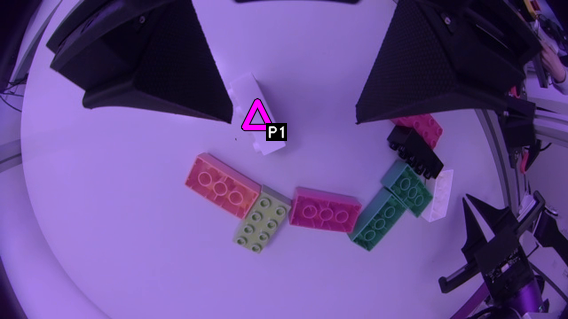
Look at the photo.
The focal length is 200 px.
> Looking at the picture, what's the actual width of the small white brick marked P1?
2.0 cm
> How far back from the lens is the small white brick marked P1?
14.5 cm
